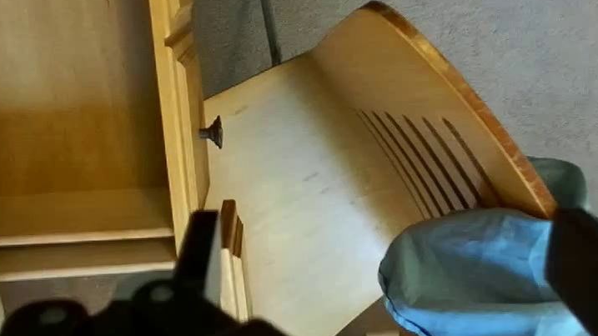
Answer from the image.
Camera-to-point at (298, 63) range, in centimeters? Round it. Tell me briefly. It's about 78 centimetres away.
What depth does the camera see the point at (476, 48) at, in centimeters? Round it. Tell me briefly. Around 119 centimetres.
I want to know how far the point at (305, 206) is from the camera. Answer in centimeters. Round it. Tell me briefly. 85 centimetres from the camera.
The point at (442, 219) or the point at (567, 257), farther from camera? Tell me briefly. I'd go with the point at (442, 219).
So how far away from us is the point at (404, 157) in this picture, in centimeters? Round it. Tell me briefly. Estimated at 63 centimetres.
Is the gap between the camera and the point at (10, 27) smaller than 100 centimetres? yes
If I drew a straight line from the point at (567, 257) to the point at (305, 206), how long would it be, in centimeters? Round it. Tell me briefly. Looks like 70 centimetres.
